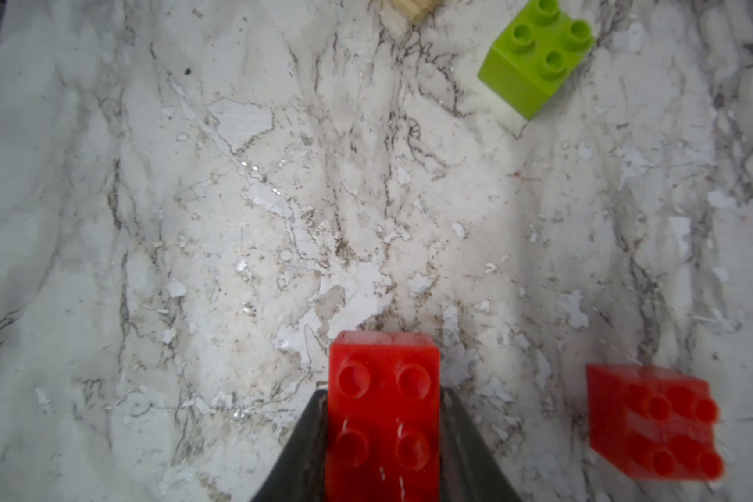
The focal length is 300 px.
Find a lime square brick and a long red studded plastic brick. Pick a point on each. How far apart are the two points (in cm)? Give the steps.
Lime square brick: at (545, 42), depth ≈ 12.1 cm
Long red studded plastic brick: at (653, 408), depth ≈ 10.3 cm
Difference across the image ≈ 13.3 cm
Depth difference = 12.1 - 10.3 = 1.8 cm
Distance = sqrt(difference across the image^2 + depth difference^2) = sqrt(13.3^2 + 1.8^2) = 13.4 cm
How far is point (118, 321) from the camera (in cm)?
12.7
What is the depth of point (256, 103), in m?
0.14
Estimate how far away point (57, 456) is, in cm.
12.0
